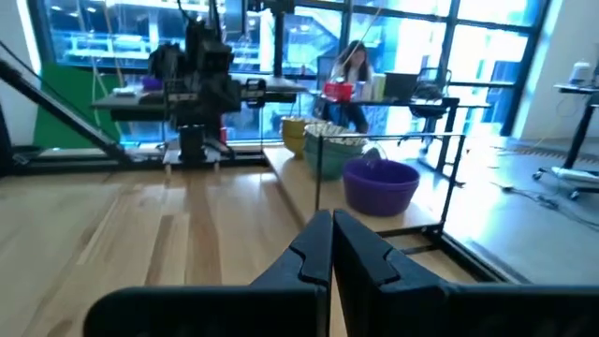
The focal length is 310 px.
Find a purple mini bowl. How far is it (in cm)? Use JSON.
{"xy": [379, 193], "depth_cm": 42.4}
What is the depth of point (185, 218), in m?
0.501
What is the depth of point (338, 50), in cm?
346.8
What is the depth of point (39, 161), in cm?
64.4
